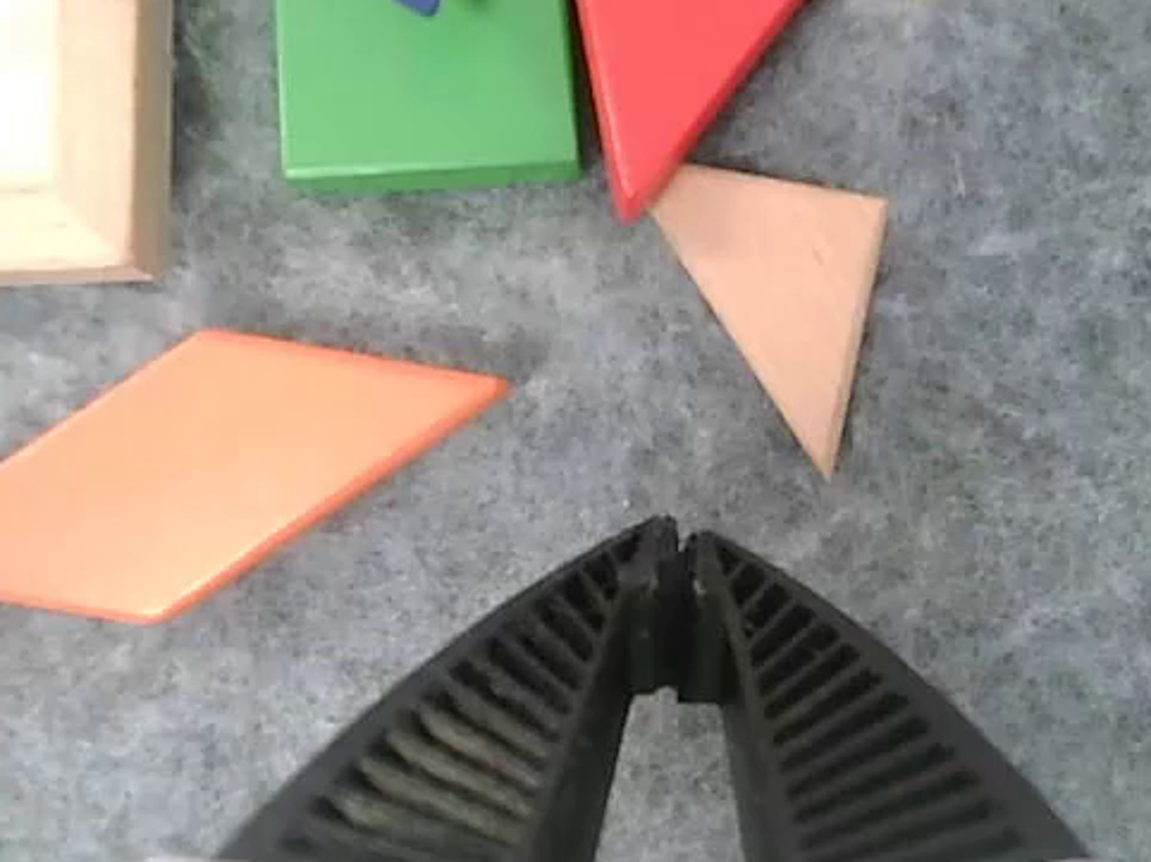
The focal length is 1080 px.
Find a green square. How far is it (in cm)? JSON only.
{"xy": [428, 46], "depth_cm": 12.6}
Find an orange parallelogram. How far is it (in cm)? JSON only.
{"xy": [199, 464], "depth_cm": 12.2}
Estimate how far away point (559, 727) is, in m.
0.093
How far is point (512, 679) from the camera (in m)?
0.100
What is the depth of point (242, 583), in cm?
12.7
